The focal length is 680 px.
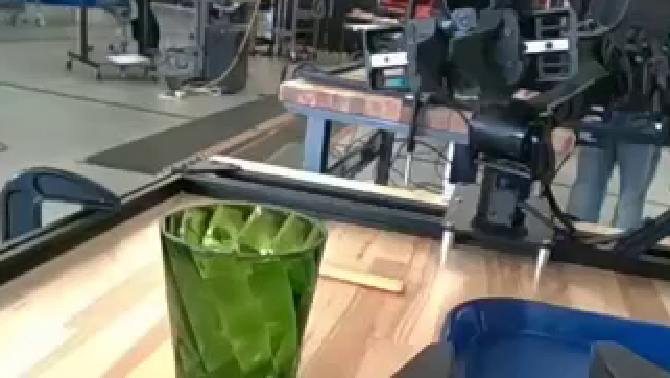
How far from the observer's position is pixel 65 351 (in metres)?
0.471

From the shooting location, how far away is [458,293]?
24.21 inches

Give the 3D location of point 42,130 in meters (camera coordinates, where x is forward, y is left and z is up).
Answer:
(4.171, 1.582, 0.306)

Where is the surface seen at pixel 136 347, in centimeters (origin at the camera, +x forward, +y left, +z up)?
(48.3, 13.2, -10.9)

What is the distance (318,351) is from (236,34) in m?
4.975

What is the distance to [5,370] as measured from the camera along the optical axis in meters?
0.445

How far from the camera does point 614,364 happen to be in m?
0.089

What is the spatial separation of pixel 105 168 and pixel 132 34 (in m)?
2.336

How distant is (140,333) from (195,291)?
15.6 cm

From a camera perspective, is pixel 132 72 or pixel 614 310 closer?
pixel 614 310

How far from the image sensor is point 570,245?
72.6 cm

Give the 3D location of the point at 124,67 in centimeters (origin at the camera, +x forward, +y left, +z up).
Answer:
(545.4, 149.9, 86.8)

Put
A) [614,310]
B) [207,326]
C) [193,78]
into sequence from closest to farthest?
[207,326]
[614,310]
[193,78]

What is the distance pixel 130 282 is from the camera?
0.580 metres

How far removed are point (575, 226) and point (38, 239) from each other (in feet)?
1.801

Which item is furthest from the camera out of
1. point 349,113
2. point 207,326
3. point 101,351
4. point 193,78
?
point 193,78

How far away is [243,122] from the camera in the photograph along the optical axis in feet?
15.232

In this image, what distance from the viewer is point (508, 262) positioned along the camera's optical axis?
0.708 meters

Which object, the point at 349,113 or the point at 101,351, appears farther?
the point at 349,113

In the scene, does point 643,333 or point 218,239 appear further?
point 643,333

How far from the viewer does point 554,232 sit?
745 millimetres

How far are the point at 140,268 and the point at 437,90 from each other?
0.958 ft

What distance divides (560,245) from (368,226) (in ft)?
0.720
